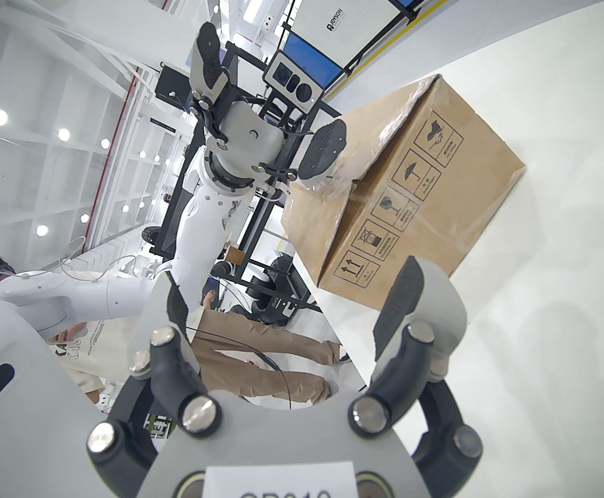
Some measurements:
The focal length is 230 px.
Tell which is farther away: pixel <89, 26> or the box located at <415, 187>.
Pixel <89, 26>

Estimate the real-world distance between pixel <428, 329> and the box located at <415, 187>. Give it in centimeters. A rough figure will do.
Approximately 20 centimeters

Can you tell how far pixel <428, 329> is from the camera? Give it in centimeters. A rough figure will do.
Approximately 7 centimeters

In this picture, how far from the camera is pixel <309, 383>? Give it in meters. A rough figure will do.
Approximately 0.97 meters

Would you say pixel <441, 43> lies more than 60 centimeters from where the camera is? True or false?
True

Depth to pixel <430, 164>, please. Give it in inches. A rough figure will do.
Approximately 9 inches

